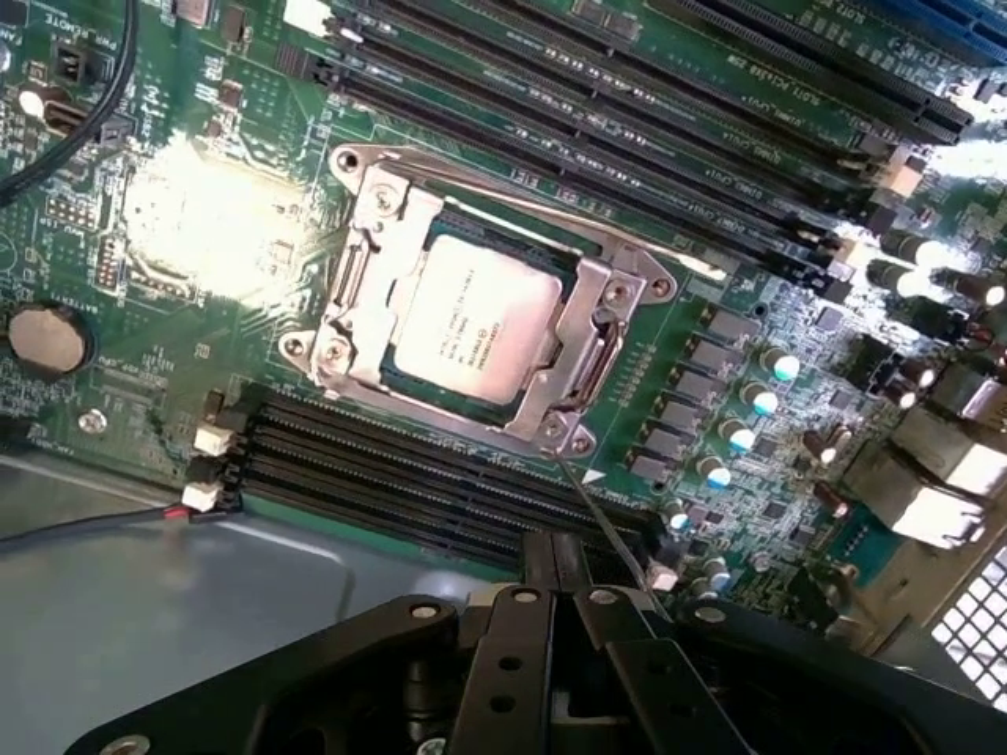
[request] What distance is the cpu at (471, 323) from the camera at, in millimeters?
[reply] 175
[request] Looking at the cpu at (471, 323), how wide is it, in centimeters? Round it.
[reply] 4
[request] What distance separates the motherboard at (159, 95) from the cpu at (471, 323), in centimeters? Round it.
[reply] 10
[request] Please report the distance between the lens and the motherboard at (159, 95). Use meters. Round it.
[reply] 0.16
